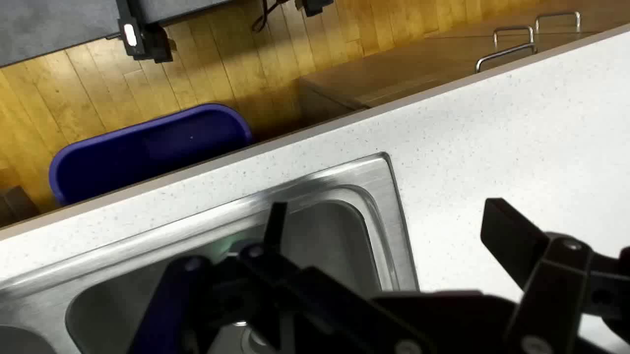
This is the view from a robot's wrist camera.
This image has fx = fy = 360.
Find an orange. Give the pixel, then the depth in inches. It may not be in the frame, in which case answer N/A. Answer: N/A
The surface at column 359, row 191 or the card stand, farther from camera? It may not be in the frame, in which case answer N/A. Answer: N/A
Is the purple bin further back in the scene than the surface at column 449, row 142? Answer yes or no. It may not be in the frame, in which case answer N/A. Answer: yes
